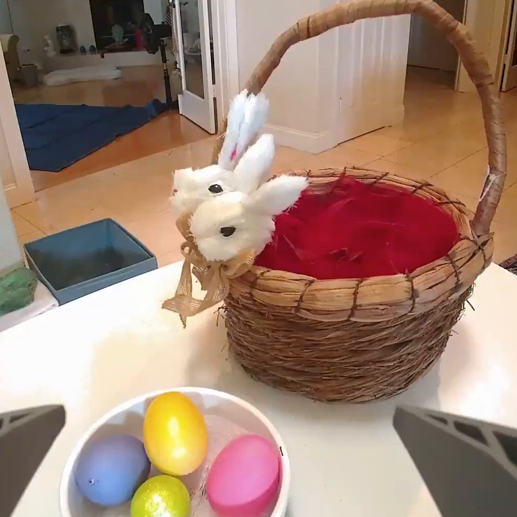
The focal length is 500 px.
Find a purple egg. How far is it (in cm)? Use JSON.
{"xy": [111, 468], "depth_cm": 29.1}
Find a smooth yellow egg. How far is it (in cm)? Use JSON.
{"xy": [175, 436], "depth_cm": 30.2}
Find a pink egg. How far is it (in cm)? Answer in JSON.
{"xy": [244, 475], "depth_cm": 28.8}
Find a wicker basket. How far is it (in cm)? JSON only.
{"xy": [336, 340], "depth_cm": 35.1}
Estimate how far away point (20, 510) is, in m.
0.33
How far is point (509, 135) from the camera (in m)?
3.44
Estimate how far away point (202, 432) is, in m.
0.31
